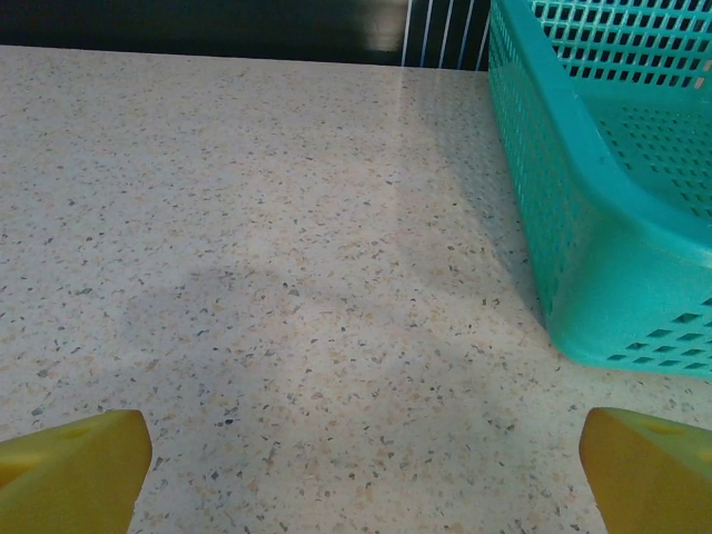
Input: Please tell me the depth of pixel 67,129 as seen from the camera. (Unit: cm)
Output: About 30.4 centimetres.
Input: Give the depth of pixel 20,353 relative to the camera. (Unit: cm)
Output: About 18.4 centimetres.
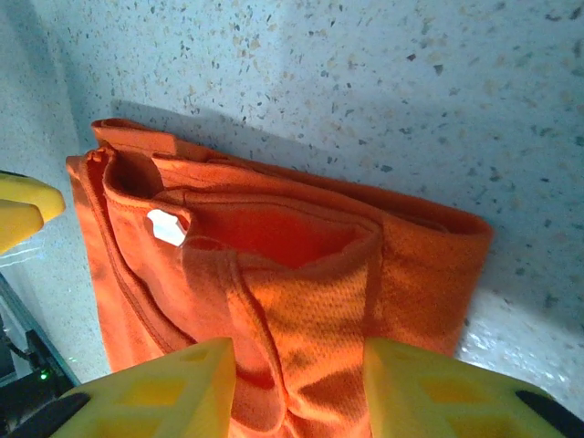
Input: Please tell me the depth of pixel 388,275 as seen from the camera. (Unit: cm)
Output: About 10.4 centimetres.
Input: Give the depth of pixel 203,326 relative to the camera. (Unit: cm)
Output: About 15.4 centimetres.
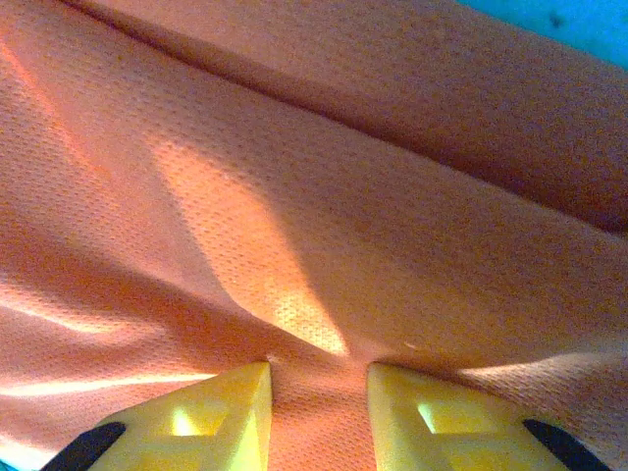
Input: Please tell me the depth of pixel 269,111 as seen from the camera. (Unit: cm)
Output: About 6.9 centimetres.
Input: Give the depth of pixel 335,177 relative to the camera. (Unit: cm)
Output: About 6.9 centimetres.
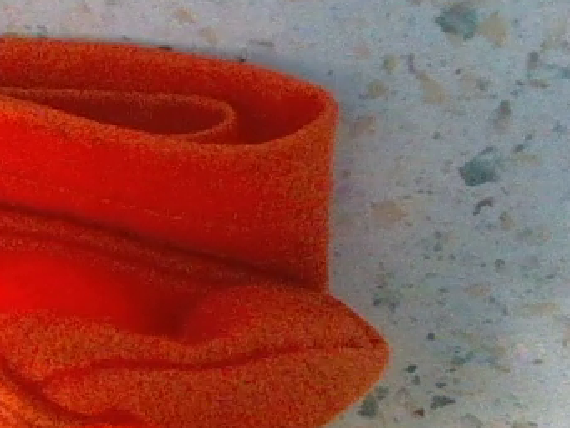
Input: Please tell me the depth of pixel 559,7 as seen from the camera. (Unit: cm)
Output: About 6.9 centimetres.
Input: Give the depth of pixel 505,286 relative to the camera. (Unit: cm)
Output: About 8.3 centimetres.
